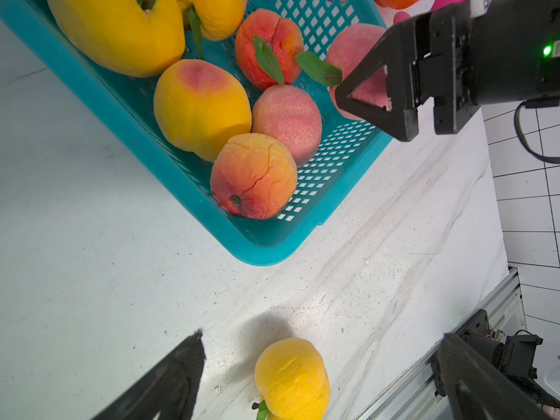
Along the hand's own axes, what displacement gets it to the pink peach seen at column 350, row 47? right by 3.2 cm, up by 11.3 cm, forward by 17.6 cm
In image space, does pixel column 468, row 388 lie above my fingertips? no
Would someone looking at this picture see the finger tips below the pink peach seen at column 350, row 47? yes
